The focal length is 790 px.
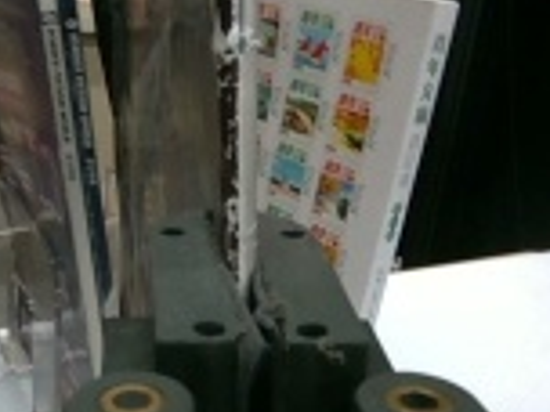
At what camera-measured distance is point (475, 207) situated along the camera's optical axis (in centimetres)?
182.1

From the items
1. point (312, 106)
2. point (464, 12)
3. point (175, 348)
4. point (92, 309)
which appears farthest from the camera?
point (464, 12)

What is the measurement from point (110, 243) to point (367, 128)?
14.6 cm

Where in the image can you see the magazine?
(175,59)

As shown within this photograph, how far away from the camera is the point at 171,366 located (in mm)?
78

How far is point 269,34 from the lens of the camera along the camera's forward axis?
1.424ft

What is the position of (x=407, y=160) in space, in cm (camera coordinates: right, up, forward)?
(6.2, 2.2, 39.5)

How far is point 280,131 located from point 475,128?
4.499ft

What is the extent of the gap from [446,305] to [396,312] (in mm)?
53

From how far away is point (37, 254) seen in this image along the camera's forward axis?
0.402 metres

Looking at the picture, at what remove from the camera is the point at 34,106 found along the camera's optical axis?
1.069 ft

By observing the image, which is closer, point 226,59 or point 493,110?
point 226,59

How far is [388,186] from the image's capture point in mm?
399

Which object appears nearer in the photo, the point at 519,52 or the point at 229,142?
the point at 229,142

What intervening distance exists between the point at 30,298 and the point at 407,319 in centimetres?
32.4

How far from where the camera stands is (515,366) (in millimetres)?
595

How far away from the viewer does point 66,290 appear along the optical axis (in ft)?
1.183

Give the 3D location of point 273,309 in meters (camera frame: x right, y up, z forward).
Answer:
(-0.001, -0.011, 0.088)
